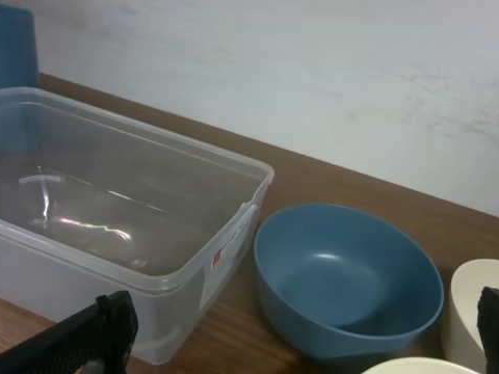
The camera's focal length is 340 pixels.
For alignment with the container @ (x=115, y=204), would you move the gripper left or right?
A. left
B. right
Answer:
A
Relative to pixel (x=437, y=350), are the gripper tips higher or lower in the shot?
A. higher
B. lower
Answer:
A
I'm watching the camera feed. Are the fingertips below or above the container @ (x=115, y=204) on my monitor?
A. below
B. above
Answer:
A
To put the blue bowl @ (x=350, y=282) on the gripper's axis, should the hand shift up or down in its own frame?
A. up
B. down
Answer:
B
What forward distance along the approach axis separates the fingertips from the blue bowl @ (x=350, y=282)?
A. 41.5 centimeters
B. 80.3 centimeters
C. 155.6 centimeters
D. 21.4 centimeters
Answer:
D
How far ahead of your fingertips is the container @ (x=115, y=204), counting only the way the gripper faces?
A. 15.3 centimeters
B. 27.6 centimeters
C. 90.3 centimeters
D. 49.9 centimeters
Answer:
B
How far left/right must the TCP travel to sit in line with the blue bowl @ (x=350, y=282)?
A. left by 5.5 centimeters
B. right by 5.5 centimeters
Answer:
B
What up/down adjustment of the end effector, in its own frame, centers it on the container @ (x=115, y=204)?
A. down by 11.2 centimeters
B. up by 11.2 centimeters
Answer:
A
